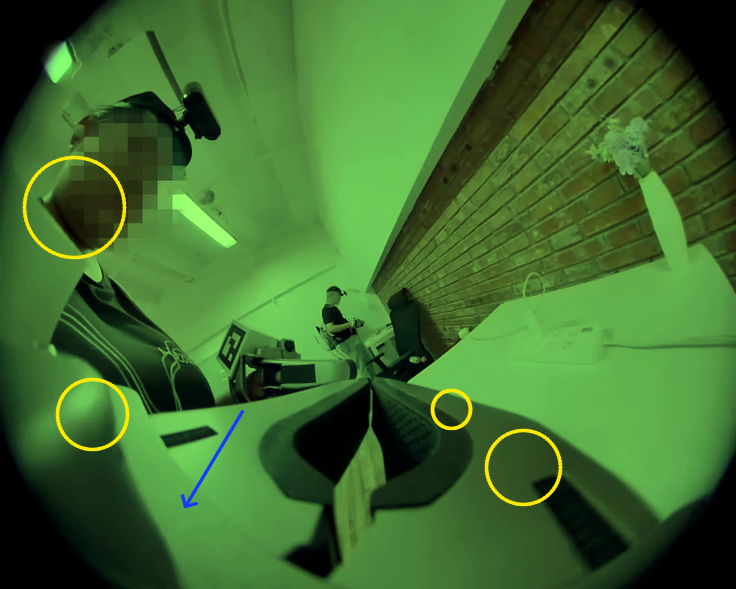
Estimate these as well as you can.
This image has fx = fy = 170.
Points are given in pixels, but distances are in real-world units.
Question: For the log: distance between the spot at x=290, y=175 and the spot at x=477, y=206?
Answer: 2.36 m

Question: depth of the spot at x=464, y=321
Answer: 1.11 m

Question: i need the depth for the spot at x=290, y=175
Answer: 1.94 m

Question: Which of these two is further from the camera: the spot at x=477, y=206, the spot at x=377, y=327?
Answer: the spot at x=377, y=327

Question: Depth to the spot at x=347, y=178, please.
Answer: 1.25 m

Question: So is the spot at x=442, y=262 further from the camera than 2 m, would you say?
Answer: no

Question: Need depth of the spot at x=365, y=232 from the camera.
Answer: 1.54 m

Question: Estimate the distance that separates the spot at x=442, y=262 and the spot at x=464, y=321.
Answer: 0.44 m

